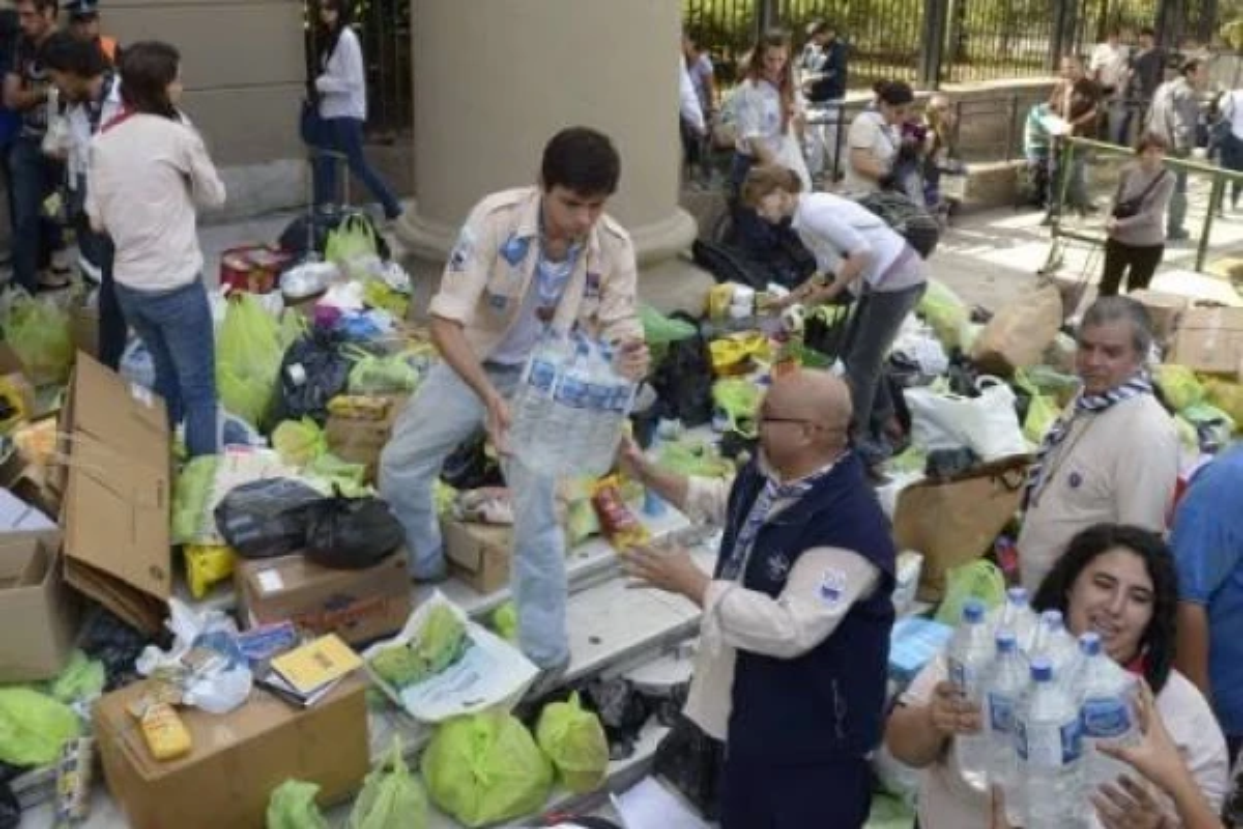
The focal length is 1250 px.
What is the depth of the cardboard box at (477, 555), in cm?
459.4
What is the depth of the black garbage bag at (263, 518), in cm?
429.7
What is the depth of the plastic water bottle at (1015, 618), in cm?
235.9
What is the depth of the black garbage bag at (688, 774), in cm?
387.7
